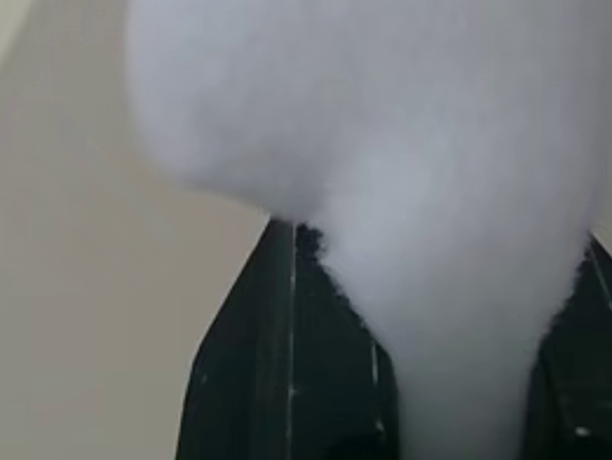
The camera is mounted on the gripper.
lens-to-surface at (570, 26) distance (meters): 0.064
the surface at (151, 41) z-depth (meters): 0.068
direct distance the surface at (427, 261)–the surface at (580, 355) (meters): 0.012
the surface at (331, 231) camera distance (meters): 0.069
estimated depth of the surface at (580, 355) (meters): 0.065
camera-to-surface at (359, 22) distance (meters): 0.063
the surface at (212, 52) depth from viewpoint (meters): 0.066
